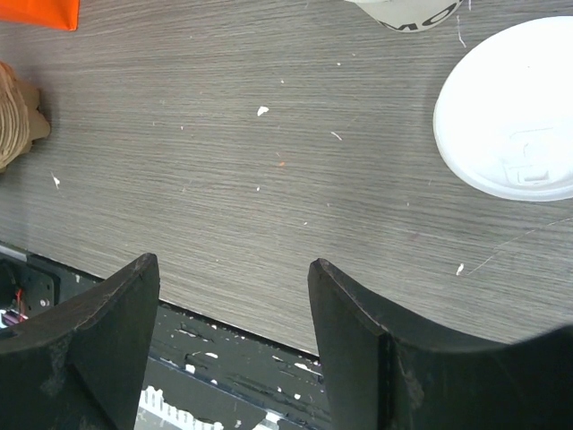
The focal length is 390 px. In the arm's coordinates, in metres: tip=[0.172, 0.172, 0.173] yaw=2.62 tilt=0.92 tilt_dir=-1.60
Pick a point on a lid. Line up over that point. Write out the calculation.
Lid: pixel (528, 118)
Spot straight below the gripper: (350, 225)
Offset right in the picture ~ 0.102 m
Offset up in the picture ~ 0.065 m
Picture right, in the arm's axes = (cos(yaw), sin(yaw)) = (cos(2.62), sin(2.62)) = (-0.867, 0.498)
Picture up, in the arm's axes = (-sin(yaw), cos(yaw)) = (-0.498, -0.867)
Move = offset right * picture right + offset up * picture up = 0.102 * (-0.867, 0.498) + 0.065 * (-0.498, -0.867) = (-0.121, -0.006) m
New position = tip + move = (0.172, 0.172) + (-0.121, -0.006) = (0.051, 0.166) m
Distance to move = sqrt((-0.121)**2 + (-0.006)**2) = 0.121 m
Lined up before the move (within 0.02 m)? 0.121 >= 0.02, so no
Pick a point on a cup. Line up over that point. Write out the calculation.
Cup: pixel (405, 18)
Spot straight below the gripper: (350, 225)
Offset right in the picture ~ 0.040 m
Offset up in the picture ~ 0.125 m
Picture right, in the arm's axes = (cos(yaw), sin(yaw)) = (cos(2.62), sin(2.62)) = (-0.867, 0.498)
Picture up, in the arm's axes = (-sin(yaw), cos(yaw)) = (-0.498, -0.867)
Move = offset right * picture right + offset up * picture up = 0.040 * (-0.867, 0.498) + 0.125 * (-0.498, -0.867) = (-0.097, -0.088) m
New position = tip + move = (0.172, 0.172) + (-0.097, -0.088) = (0.075, 0.084) m
Distance to move = sqrt((-0.097)**2 + (-0.088)**2) = 0.131 m
Lined up before the move (within 0.02 m)? 0.131 >= 0.02, so no
